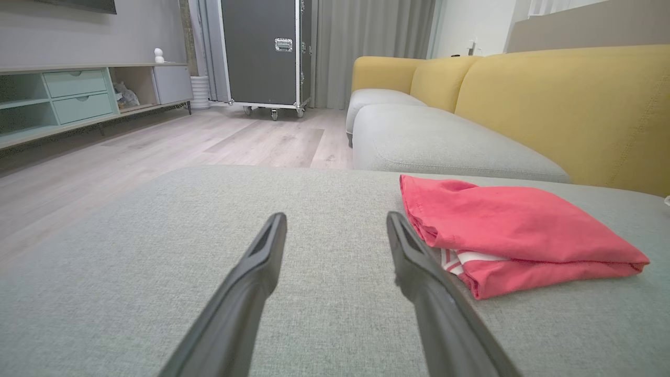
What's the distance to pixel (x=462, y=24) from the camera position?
Close to 222.8 cm.
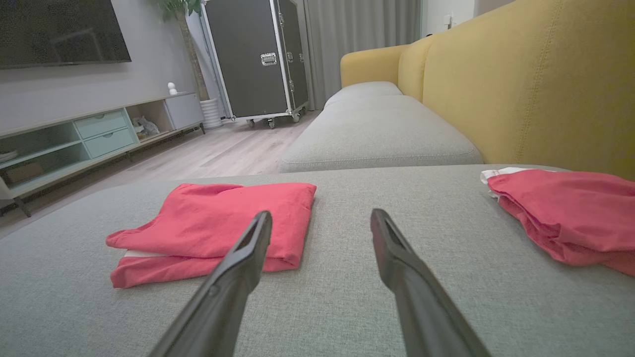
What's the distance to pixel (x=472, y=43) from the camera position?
Close to 73.0 cm.
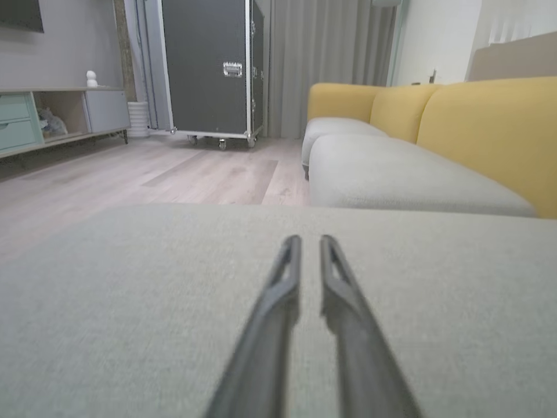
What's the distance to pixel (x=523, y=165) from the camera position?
Close to 76.0 cm.
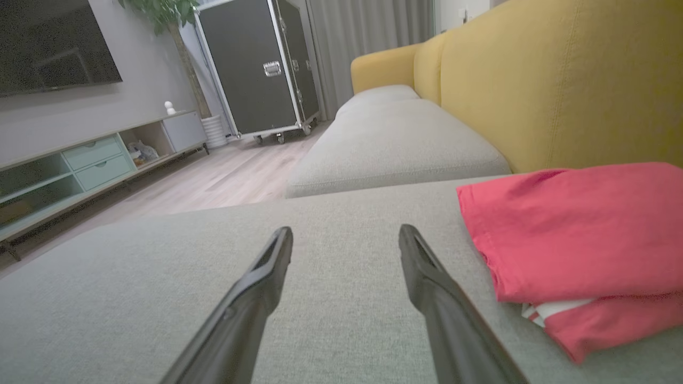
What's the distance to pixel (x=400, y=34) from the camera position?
Close to 304.8 cm.
